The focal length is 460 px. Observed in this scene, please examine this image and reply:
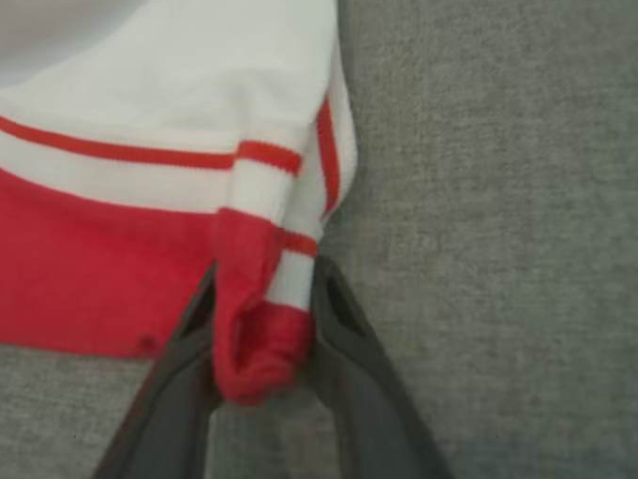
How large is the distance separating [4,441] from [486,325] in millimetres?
105

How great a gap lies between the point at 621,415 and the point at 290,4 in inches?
4.31

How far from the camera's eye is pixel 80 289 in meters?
0.100

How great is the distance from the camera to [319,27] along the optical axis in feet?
0.364

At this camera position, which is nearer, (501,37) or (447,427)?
(447,427)

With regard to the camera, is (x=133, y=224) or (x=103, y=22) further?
(x=103, y=22)

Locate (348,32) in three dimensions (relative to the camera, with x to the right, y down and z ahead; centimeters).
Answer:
(0.7, -5.2, 11.9)

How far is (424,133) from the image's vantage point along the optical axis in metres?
0.104

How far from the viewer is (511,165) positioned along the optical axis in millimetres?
98

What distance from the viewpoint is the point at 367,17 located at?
0.119m

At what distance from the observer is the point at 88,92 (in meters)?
0.119

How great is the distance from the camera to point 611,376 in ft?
0.271

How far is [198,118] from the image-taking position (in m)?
0.107

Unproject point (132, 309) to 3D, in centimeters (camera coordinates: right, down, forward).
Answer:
(-4.0, 1.5, 9.6)

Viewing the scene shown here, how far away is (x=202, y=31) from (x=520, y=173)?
8.4 cm

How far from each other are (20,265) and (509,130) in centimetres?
11.6

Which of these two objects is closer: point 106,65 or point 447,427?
point 447,427

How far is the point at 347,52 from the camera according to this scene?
11.6cm

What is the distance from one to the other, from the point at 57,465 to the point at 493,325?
0.303 ft

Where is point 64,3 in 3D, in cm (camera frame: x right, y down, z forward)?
(-7.1, -6.6, 12.0)
